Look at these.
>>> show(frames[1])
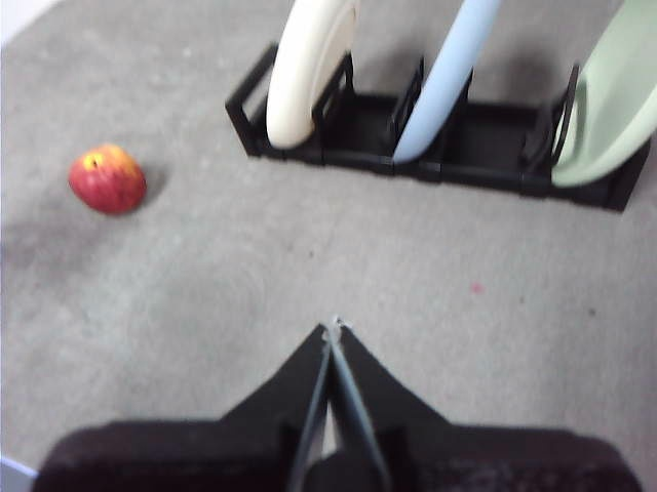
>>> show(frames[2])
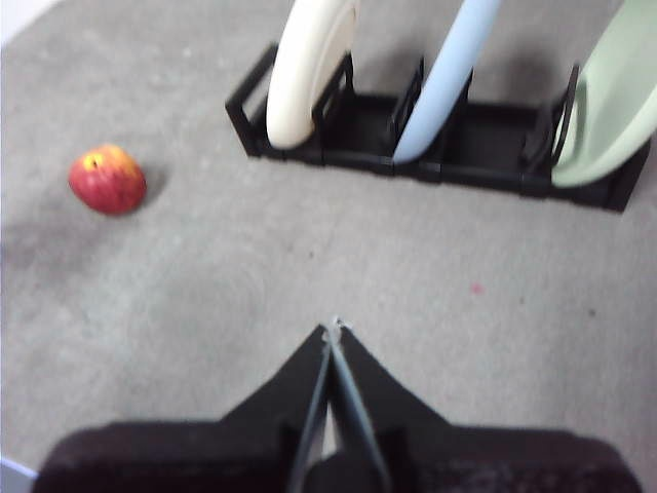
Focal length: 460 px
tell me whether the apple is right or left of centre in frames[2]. left
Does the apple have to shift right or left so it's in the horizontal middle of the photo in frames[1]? right
